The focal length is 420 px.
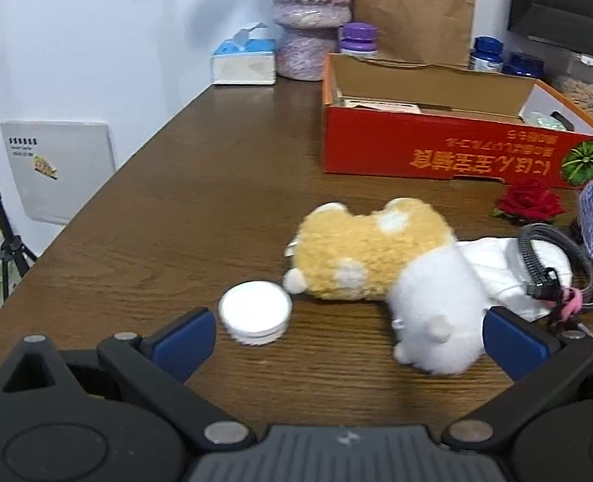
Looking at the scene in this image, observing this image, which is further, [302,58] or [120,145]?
[120,145]

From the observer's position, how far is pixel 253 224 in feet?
1.125

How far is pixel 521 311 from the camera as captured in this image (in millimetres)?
250

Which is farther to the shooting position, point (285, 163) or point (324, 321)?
point (285, 163)

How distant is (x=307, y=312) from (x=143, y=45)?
773 millimetres

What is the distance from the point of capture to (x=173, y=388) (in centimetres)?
7.7

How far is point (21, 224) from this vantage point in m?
1.200

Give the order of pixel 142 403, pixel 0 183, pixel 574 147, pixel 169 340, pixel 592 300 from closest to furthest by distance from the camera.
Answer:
pixel 142 403
pixel 169 340
pixel 592 300
pixel 574 147
pixel 0 183

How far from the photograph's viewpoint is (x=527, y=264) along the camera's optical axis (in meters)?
0.257

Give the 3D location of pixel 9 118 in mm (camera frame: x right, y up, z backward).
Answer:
(-840, 323, -959)

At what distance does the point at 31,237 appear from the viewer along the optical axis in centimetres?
122.7

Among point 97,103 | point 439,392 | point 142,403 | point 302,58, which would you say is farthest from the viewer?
point 97,103

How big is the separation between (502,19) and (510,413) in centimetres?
79.2

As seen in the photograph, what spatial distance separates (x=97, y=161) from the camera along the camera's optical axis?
0.983 m

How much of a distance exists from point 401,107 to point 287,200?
0.241 metres

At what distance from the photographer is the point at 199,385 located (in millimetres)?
223

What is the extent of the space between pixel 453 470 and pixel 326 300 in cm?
22.4

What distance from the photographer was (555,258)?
0.932ft

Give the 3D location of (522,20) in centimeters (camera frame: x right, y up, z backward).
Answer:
(37.2, 36.9, -55.7)

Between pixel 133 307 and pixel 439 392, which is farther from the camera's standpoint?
pixel 133 307

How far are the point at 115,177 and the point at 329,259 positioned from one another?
0.909ft

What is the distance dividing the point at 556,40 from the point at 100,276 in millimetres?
709

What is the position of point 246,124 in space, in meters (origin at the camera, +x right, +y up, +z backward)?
(-0.066, 0.144, -0.512)
